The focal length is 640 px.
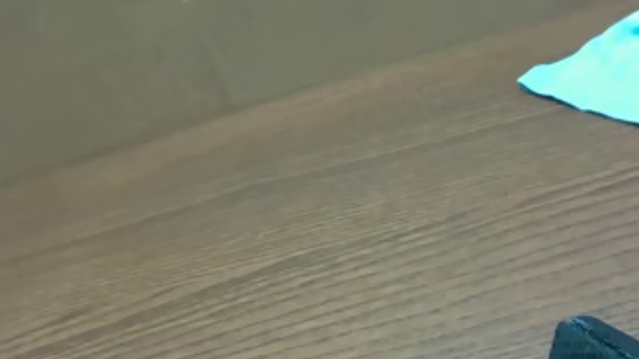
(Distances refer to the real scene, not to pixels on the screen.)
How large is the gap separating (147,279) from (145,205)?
106mm

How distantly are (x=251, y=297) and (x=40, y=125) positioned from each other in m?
0.365

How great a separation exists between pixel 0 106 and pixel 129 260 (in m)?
0.269

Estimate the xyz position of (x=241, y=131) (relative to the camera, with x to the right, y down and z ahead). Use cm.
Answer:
(-7.6, -4.6, 60.0)

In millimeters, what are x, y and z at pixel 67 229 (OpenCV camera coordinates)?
(-222, 44, 545)

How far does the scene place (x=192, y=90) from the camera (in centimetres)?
62.3

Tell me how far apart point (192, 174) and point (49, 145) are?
0.196 meters

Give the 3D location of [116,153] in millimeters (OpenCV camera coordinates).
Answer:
(-213, -27, 646)

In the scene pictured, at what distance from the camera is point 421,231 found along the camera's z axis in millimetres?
405

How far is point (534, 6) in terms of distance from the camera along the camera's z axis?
59.8 centimetres

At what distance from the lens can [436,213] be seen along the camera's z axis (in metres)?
0.414

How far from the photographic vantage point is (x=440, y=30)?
60.4cm

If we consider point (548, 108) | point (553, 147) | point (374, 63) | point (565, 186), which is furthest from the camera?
point (374, 63)

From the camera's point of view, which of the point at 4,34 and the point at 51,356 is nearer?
the point at 51,356

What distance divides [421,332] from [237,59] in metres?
0.355

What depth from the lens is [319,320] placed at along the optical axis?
367 millimetres

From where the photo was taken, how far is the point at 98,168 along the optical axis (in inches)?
24.70

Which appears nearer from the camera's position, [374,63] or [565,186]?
[565,186]

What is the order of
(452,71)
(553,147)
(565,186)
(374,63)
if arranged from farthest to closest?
(374,63)
(452,71)
(553,147)
(565,186)

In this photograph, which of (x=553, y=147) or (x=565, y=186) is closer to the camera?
(x=565, y=186)

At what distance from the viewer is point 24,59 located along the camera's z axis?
0.590 metres

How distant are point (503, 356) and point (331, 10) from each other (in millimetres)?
370

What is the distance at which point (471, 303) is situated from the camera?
1.137ft
